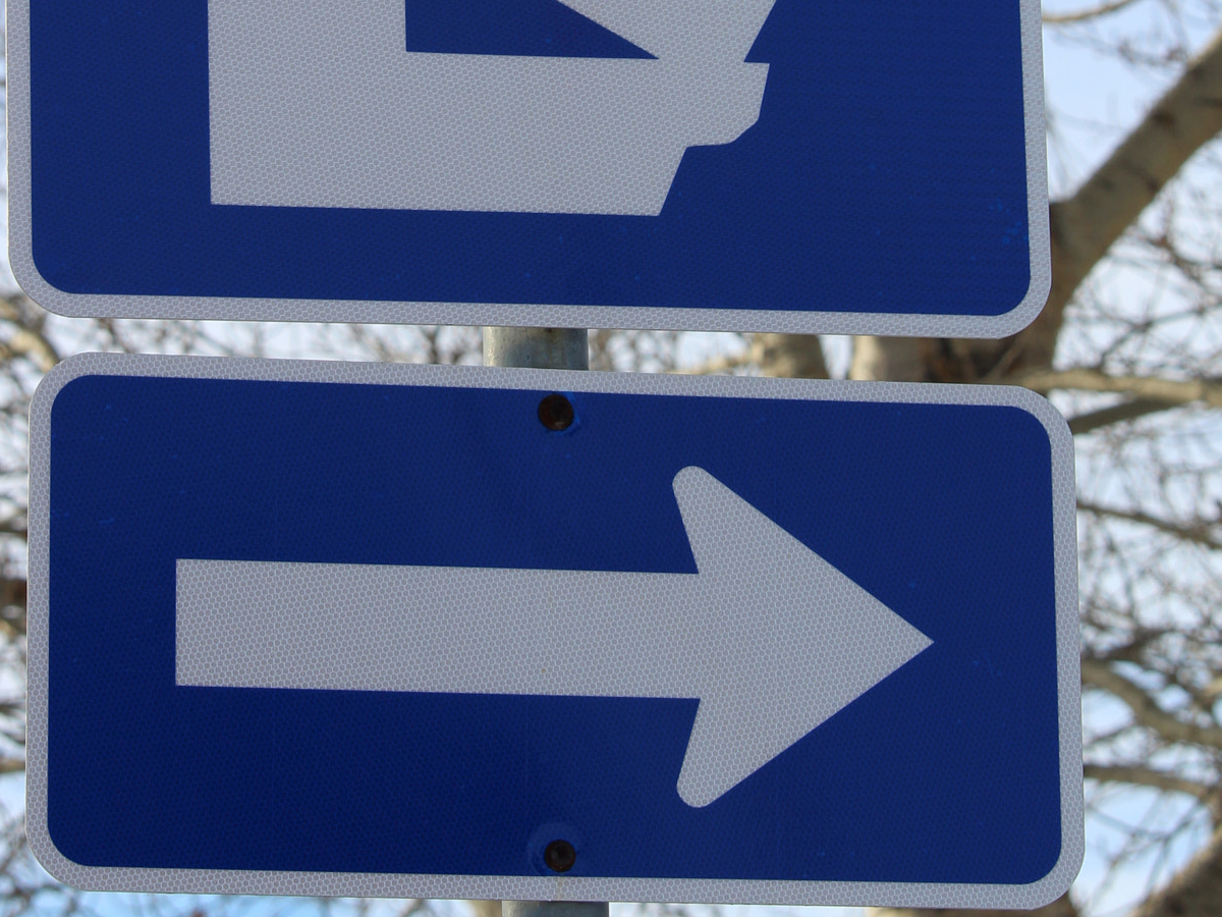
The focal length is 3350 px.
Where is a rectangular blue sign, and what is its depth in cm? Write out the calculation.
Pixel: (554, 633)
Opposite edges: (37, 615), (1070, 657)
Size in pixels = √((1070 - 37)² + (657 - 615)²) = 1034 px
Physical size ≈ 60.5 cm
Distance = focal length × physical size / size in pixels = 3350 × 60.5 / 1034 = 196.0 cm
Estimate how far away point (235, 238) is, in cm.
198.6
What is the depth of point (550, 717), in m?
1.950
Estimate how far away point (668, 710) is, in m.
1.956
